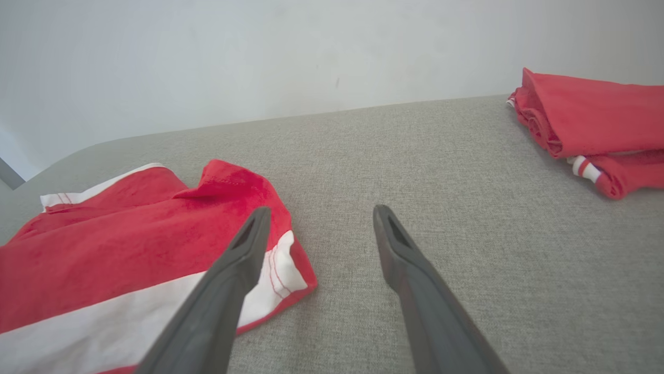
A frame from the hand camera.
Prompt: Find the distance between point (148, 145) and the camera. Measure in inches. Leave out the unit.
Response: 15

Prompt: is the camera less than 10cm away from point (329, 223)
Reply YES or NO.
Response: NO

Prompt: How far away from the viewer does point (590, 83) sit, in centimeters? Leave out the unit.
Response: 26

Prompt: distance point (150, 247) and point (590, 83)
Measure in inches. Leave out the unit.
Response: 17

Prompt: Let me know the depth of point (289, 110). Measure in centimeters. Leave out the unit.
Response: 59

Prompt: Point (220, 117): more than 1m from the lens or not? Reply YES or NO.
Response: NO

